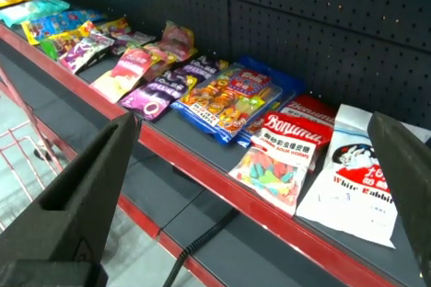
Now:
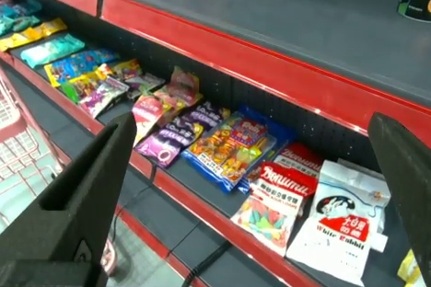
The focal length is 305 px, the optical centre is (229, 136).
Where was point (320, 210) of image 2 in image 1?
[338, 159]
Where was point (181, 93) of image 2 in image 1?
[173, 48]
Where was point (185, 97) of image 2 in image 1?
[178, 52]
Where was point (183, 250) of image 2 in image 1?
[176, 228]
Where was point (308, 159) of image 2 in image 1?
[320, 112]
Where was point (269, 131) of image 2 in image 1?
[273, 81]
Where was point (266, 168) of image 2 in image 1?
[270, 117]
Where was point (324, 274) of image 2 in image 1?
[344, 234]
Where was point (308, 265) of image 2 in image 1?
[323, 224]
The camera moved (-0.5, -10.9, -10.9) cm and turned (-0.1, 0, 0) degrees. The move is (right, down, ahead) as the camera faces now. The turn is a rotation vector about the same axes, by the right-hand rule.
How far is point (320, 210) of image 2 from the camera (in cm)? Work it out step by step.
In image 1: (338, 159)
Lens distortion: small
With the camera's turn undone = (338, 159) rotated by (0.1, 0, 0) degrees = (338, 158)
Parallax in y = 158 - 210 = -52 px
Pixels from centre = 158 - 136 = 22 px
Depth = (focal length * move down - pixels from centre * move ahead) / parallax = (305 * (-10.9) - 22 * (-10.9)) / (-52) = (-3324.5 - (-239.8)) / (-52) = -3084.7 / (-52) = 59.3 cm
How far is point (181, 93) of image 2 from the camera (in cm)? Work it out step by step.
In image 1: (173, 48)
Lens distortion: small
With the camera's turn undone = (173, 48) rotated by (0.1, 0, 0) degrees = (173, 47)
Parallax in y = 47 - 93 = -46 px
Pixels from centre = 47 - 136 = -89 px
Depth = (focal length * move down - pixels from centre * move ahead) / parallax = (305 * (-10.9) - (-89) * (-10.9)) / (-46) = (-3324.5 - 970.1) / (-46) = -4294.6 / (-46) = 93.4 cm
